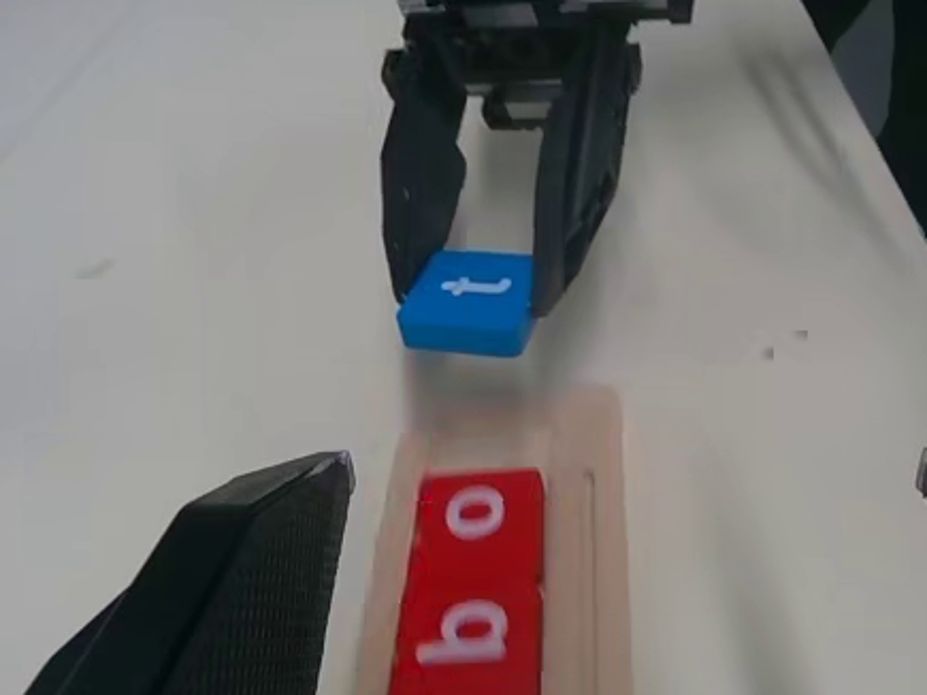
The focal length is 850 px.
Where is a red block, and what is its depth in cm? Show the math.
Location: (467, 653)
Edges: (397, 644), (540, 644)
Size in pixels = 540 - 397 = 143 px
Actual size ~ 3.1 cm
Distance from the camera = focal length * actual size / size in pixels = 850 * 3.1 / 143 = 18.4 cm
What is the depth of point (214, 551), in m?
0.07
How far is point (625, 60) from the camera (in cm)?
23.4
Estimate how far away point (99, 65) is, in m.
0.47
